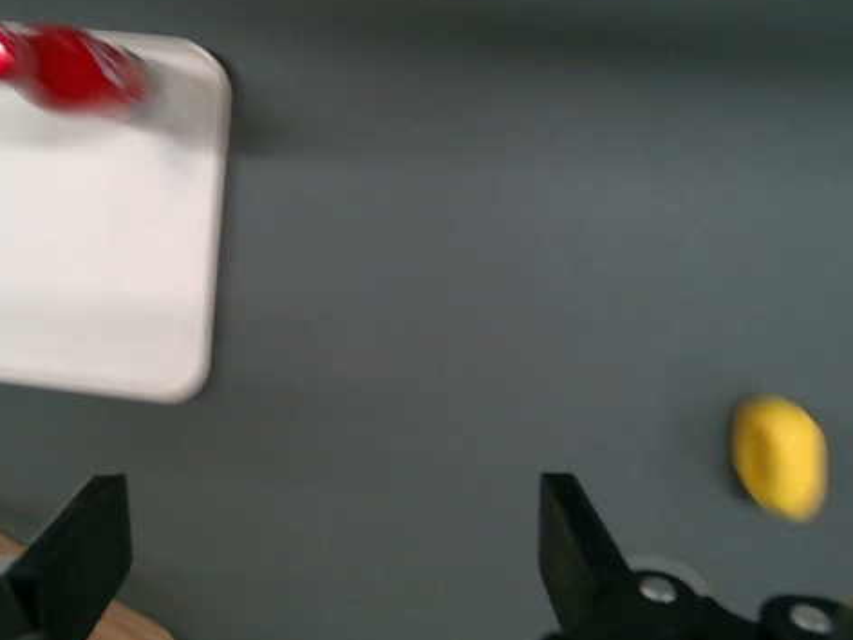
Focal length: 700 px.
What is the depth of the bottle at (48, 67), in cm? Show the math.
Physical size ~ 4.5 cm
Edges: (38, 105), (61, 25)
Size in the image = sqrt((61 - 38)**2 + (105 - 25)**2) = 83 px
Distance from the camera = focal length * physical size / size in the image = 700 * 4.5 / 83 = 38.0 cm
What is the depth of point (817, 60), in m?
0.496
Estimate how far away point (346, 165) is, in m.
0.512
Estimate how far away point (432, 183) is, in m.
0.512
